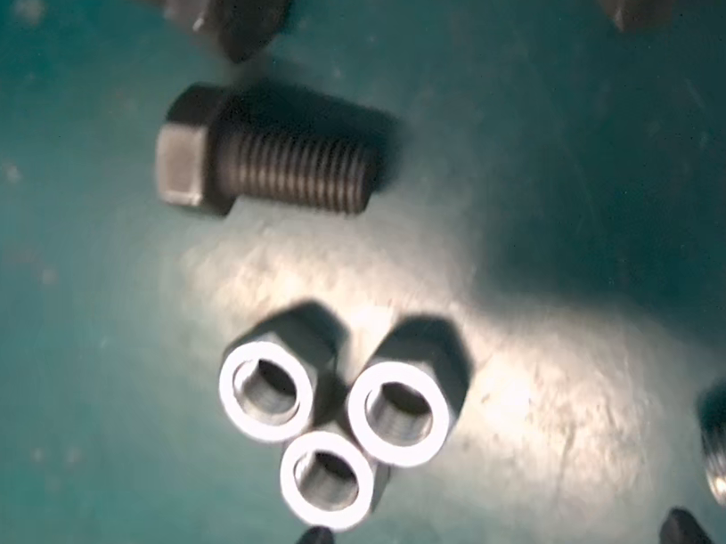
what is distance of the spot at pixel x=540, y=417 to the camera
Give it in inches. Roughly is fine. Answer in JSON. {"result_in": 5}
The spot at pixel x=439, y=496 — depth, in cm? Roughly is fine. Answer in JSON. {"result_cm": 15}
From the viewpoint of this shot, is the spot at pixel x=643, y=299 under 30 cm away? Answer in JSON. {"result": true}
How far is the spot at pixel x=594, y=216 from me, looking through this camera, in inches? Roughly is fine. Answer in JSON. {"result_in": 5}
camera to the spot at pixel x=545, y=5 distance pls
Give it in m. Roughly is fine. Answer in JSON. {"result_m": 0.11}
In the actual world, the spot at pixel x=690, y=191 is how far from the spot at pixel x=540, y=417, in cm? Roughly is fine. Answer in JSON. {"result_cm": 6}
